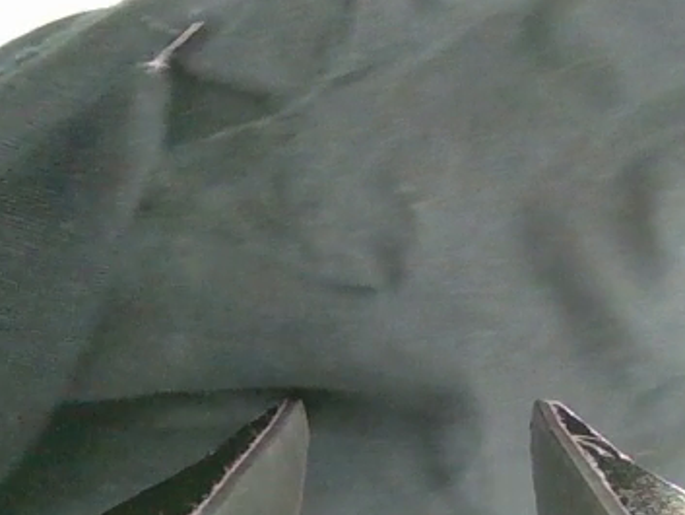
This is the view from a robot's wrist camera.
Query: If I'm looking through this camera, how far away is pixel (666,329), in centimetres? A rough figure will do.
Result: 20 centimetres.
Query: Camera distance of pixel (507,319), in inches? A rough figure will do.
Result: 7 inches.
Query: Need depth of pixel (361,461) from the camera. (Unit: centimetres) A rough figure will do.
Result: 17 centimetres.
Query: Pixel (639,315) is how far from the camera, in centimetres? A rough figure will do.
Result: 19 centimetres.
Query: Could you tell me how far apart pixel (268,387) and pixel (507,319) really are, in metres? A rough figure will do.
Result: 0.06 metres.
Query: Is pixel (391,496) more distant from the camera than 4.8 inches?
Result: Yes.
